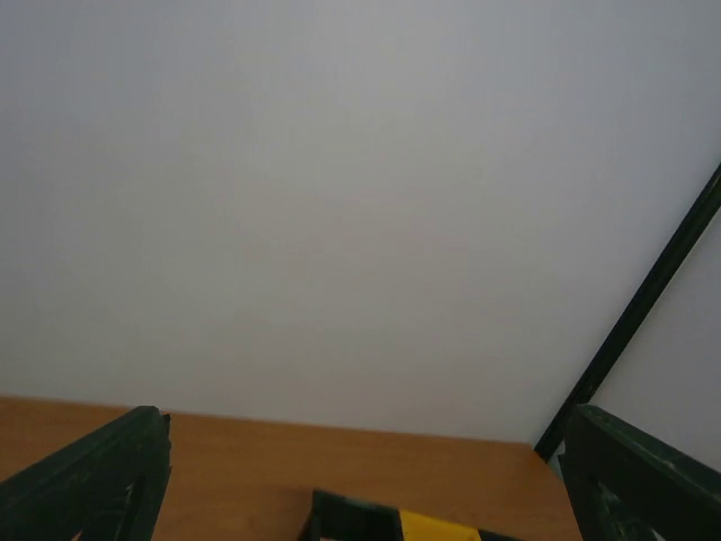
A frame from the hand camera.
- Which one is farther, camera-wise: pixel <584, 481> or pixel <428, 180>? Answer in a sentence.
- Of the pair pixel <584, 481> and pixel <428, 180>, the one farther out is pixel <428, 180>.
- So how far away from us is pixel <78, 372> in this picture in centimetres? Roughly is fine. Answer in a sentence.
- Measured from the camera, pixel <78, 372> is 65 cm away.
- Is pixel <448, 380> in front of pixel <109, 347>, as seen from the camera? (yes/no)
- No.
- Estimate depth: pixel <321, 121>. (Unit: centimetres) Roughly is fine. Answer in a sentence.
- The camera is separated from pixel <321, 121> by 59 cm.
